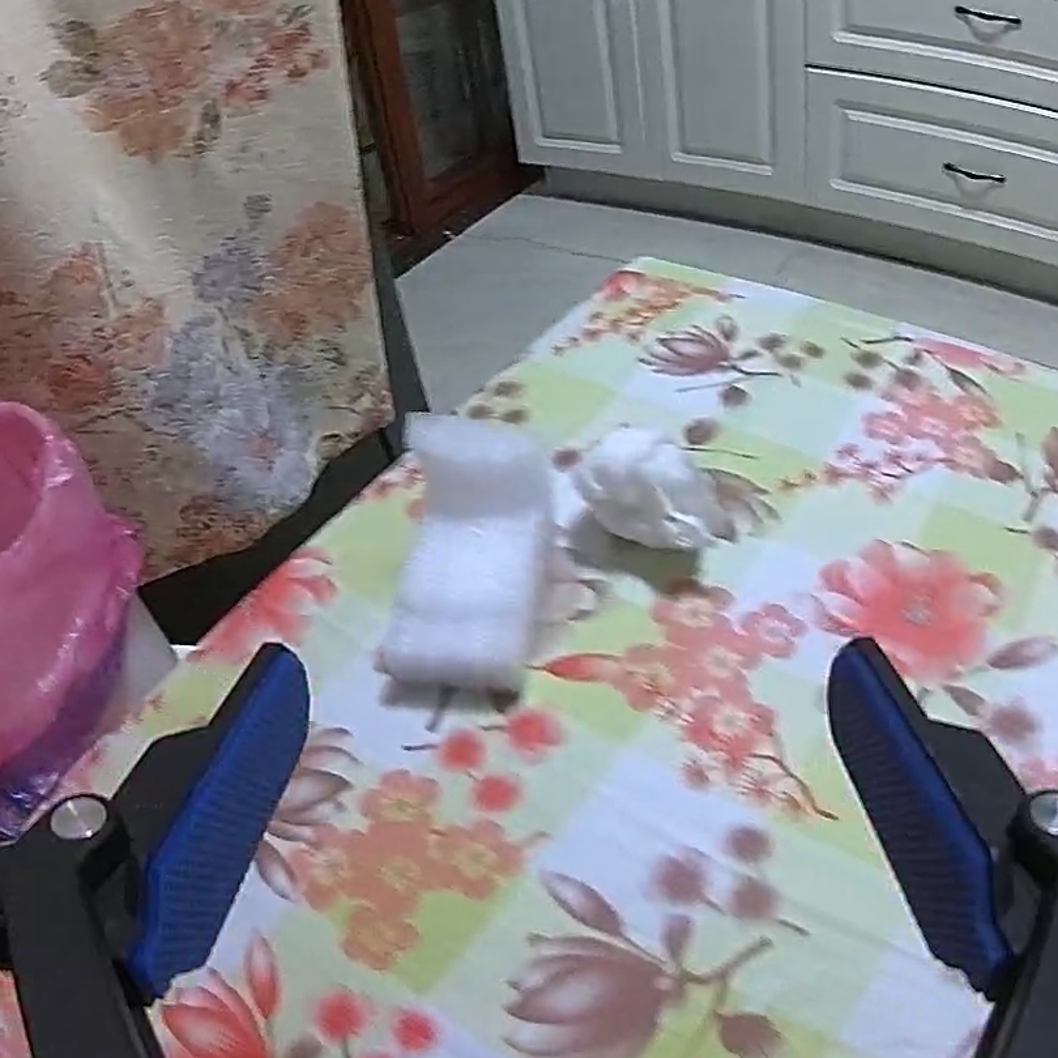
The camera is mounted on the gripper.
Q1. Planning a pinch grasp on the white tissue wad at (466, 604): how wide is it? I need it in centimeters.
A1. 5.3

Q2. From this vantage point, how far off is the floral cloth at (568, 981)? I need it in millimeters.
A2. 208

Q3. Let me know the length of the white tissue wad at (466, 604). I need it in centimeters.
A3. 10.2

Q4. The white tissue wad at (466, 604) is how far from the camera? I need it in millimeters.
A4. 292

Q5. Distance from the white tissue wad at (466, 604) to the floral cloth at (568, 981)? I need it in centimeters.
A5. 14.0

